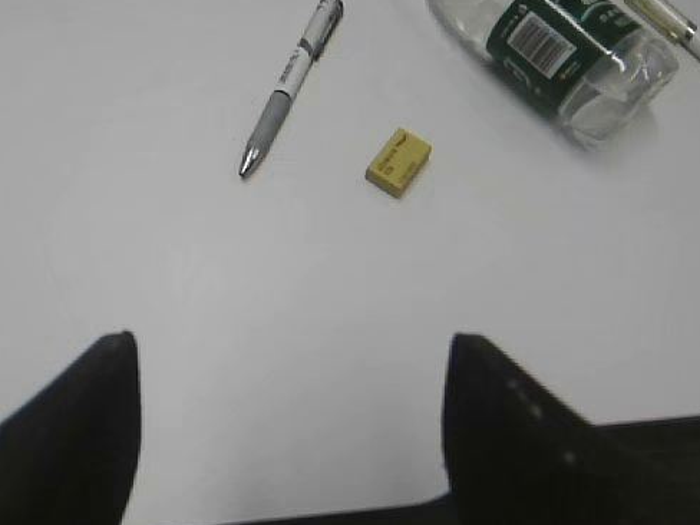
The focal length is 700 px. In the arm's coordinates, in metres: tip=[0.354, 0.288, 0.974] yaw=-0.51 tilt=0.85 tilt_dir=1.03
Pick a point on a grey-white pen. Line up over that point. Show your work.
Grey-white pen: pixel (294, 76)
Where the gripper would land: (265, 492)
Gap right in the picture ≈ 0.013 m
Gap up in the picture ≈ 0.215 m
Picture right, in the arm's axes = (cos(yaw), sin(yaw)) = (cos(-0.51), sin(-0.51)) = (0.873, -0.488)
Picture up, in the arm's axes = (-sin(yaw), cos(yaw)) = (0.488, 0.873)
Move = gap right × picture right + gap up × picture up = 0.013 × (0.873, -0.488) + 0.215 × (0.488, 0.873) = (0.116, 0.181) m
Target = tip + move = (0.354, 0.288) + (0.116, 0.181) = (0.470, 0.469) m
Distance to move = √(0.116² + 0.181²) = 0.215 m
Lined up already (within 0.02 m)? 0.215 ≥ 0.02, so no
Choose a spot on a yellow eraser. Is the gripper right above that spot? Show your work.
Yellow eraser: pixel (399, 161)
Where the gripper would land: (265, 492)
Gap right in the picture ≈ 0.068 m
Gap up in the picture ≈ 0.159 m
Picture right, in the arm's axes = (cos(yaw), sin(yaw)) = (cos(-0.51), sin(-0.51)) = (0.873, -0.488)
Picture up, in the arm's axes = (-sin(yaw), cos(yaw)) = (0.488, 0.873)
Move = gap right × picture right + gap up × picture up = 0.068 × (0.873, -0.488) + 0.159 × (0.488, 0.873) = (0.137, 0.106) m
Target = tip + move = (0.354, 0.288) + (0.137, 0.106) = (0.491, 0.394) m
Distance to move = √(0.137² + 0.106²) = 0.173 m
Lined up (within 0.02 m)? 0.173 ≥ 0.02, so no
